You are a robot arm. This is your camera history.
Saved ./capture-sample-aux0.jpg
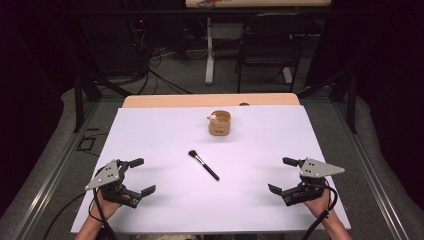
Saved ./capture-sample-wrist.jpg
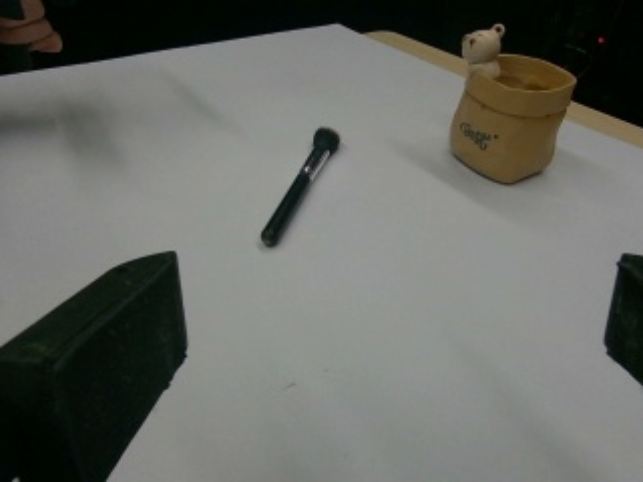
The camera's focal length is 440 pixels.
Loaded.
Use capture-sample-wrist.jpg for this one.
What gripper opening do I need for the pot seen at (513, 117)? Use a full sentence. Width-wise, the pot seen at (513, 117) comes in at 3.0 inches.
